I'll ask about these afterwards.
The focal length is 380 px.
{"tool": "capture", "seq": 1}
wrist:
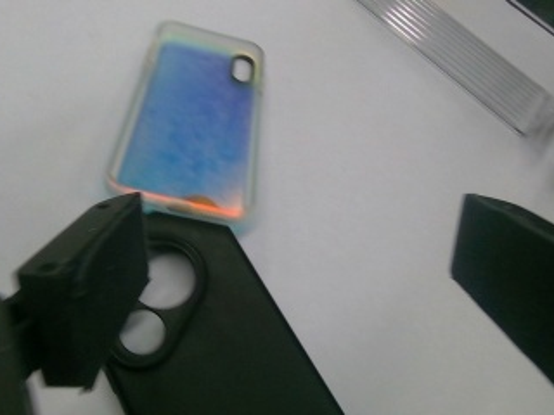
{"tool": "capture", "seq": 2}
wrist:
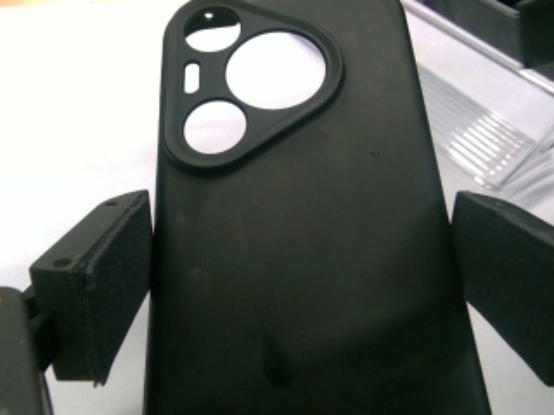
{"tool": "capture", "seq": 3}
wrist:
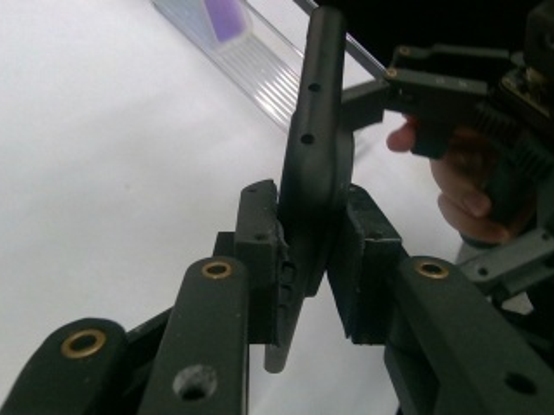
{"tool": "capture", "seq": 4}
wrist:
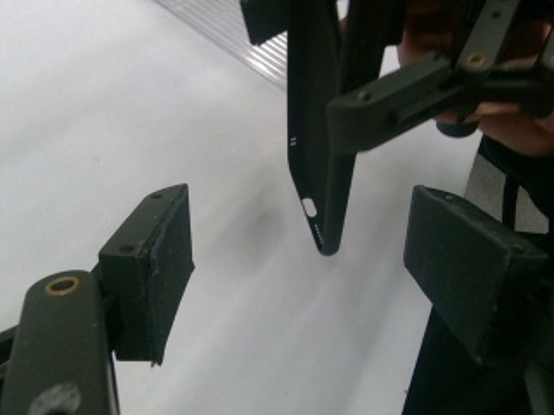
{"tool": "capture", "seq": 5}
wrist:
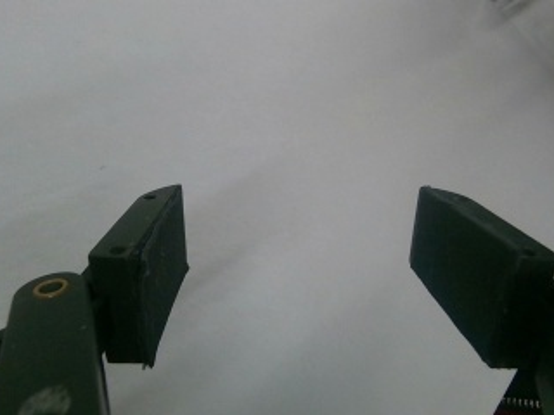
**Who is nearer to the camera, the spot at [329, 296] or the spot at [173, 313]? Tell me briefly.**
The closer one is the spot at [173, 313].

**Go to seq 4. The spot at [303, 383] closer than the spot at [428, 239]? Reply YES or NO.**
NO

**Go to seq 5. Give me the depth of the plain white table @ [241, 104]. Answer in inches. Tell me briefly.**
Around 7.4 inches.

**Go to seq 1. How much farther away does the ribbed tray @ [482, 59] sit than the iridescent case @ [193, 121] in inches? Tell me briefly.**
Something like 5.7 inches.

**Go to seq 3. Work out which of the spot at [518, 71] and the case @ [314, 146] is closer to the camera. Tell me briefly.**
The case @ [314, 146] is closest.

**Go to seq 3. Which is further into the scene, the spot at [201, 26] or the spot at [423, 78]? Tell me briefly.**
Looks like the spot at [201, 26].

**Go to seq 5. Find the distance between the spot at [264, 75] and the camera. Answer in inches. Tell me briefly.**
Its depth is about 8.0 inches.

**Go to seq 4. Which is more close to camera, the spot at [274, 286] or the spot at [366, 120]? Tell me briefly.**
The spot at [366, 120], it seems.

